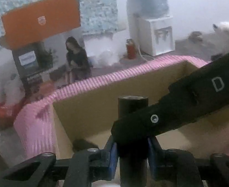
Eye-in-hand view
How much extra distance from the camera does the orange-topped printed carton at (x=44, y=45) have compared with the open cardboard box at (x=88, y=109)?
2.3 feet.
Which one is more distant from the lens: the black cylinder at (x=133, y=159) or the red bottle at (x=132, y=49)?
The red bottle.
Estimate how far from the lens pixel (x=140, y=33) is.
6.2 feet.
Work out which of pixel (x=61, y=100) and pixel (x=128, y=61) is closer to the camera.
Pixel (x=61, y=100).
